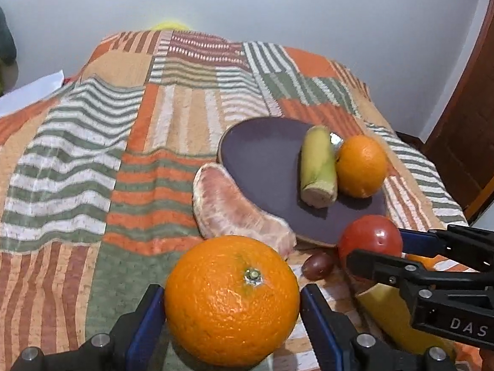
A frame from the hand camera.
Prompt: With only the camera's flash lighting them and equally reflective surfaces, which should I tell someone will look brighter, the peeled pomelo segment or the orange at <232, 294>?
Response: the orange

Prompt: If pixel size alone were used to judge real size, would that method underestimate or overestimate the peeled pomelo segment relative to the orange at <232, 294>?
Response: underestimate

